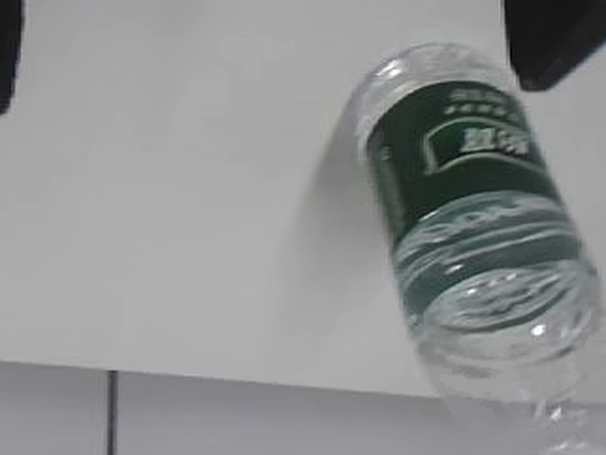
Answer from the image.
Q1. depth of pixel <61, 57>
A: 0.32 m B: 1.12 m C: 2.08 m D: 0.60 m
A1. A

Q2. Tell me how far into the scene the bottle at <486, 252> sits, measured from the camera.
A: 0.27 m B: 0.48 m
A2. A

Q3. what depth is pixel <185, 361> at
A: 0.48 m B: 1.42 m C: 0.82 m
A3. A

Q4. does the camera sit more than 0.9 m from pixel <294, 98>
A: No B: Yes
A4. A

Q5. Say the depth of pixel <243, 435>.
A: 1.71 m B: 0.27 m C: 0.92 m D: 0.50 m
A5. D

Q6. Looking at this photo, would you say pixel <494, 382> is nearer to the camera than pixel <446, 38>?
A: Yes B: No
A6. A

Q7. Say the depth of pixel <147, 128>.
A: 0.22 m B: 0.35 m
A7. B

